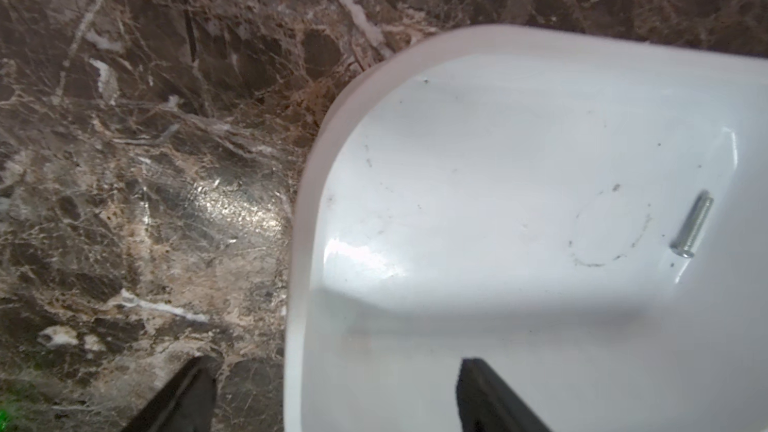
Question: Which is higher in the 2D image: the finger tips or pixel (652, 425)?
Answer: the finger tips

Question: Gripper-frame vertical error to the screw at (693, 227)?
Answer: 0.022 meters down

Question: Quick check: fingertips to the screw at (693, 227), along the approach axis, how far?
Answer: 0.101 meters

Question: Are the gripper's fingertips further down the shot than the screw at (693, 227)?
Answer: yep

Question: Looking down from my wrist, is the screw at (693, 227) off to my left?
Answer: nope

